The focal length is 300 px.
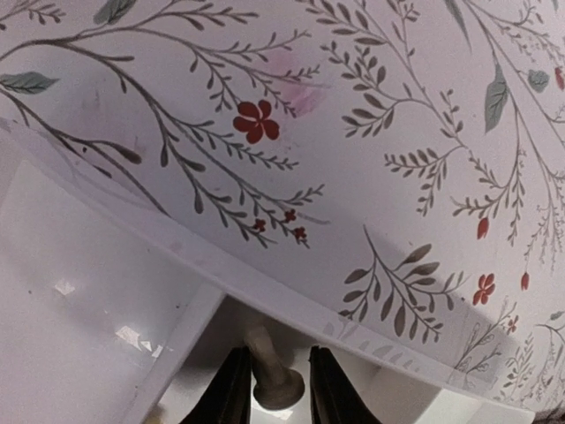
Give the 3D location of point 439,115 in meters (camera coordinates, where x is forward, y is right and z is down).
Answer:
(0.105, 0.064, -0.037)

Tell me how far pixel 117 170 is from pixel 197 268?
0.039 m

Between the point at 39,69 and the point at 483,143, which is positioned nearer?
the point at 39,69

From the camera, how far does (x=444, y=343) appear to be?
11.6cm

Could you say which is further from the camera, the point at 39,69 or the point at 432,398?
the point at 432,398

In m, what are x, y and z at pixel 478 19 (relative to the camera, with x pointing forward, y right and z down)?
(0.108, 0.099, -0.094)

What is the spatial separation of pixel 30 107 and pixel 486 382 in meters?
0.256

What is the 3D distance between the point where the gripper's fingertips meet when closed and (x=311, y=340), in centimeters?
1.3

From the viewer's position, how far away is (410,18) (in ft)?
0.328

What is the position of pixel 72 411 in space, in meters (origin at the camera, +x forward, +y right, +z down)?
(0.084, -0.086, 0.084)

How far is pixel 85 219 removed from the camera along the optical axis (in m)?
0.082

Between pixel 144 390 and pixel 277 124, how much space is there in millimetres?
106

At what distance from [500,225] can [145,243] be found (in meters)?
0.150

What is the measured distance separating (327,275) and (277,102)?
60 mm

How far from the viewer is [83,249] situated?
8.3cm

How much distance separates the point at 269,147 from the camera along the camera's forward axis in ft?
0.307

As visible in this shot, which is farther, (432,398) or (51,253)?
(432,398)

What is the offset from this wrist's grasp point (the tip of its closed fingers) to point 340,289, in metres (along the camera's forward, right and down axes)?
(0.008, 0.021, -0.023)

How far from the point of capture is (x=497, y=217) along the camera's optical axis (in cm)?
11.7

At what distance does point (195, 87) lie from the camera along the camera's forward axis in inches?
3.44

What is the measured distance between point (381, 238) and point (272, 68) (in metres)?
0.070

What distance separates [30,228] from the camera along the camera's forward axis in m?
0.078

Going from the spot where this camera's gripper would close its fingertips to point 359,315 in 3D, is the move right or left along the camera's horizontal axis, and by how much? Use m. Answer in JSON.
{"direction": "right", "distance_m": 0.029}

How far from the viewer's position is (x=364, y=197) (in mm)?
101

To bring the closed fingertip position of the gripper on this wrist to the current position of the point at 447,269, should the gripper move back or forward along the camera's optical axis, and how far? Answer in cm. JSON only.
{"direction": "forward", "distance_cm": 1.8}
